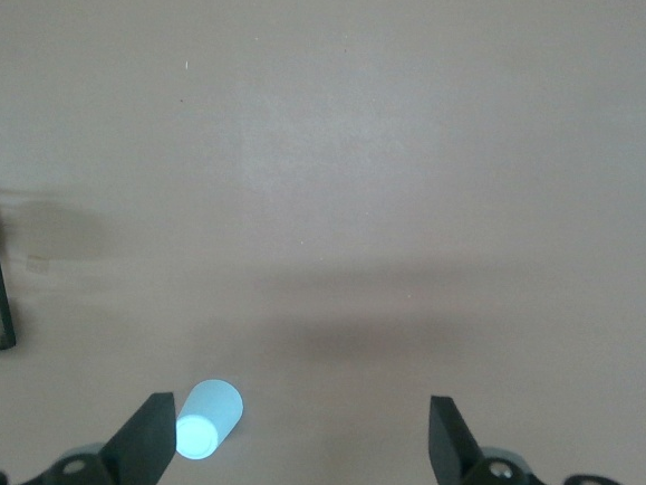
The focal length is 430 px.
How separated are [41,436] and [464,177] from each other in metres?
0.68

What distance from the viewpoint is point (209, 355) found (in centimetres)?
58.3

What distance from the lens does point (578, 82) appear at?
51.6 centimetres

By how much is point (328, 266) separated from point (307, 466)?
0.930ft

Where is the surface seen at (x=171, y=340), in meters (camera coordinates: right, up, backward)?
(-0.204, -0.132, -0.583)

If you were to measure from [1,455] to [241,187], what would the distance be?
51.4cm

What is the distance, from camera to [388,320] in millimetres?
564

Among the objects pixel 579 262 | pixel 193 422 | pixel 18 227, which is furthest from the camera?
pixel 18 227

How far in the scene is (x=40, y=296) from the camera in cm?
58.6

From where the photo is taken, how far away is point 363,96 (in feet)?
1.75

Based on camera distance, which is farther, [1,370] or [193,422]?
[1,370]

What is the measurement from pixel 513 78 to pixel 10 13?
625mm

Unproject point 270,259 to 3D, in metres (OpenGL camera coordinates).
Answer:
(-0.068, -0.023, -0.563)

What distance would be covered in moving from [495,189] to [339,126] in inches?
8.31

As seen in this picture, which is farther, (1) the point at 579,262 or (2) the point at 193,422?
(1) the point at 579,262

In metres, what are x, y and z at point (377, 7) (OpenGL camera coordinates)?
(0.066, 0.284, -0.520)

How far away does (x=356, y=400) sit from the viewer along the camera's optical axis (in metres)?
0.58

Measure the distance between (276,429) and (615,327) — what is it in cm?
47.1

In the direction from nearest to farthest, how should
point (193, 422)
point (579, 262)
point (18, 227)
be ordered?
point (193, 422) → point (579, 262) → point (18, 227)

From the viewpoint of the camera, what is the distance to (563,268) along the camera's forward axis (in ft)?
1.78

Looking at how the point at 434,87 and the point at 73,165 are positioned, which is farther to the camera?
the point at 73,165

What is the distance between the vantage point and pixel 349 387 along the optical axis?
1.893 feet

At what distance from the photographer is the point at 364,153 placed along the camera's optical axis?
21.29 inches
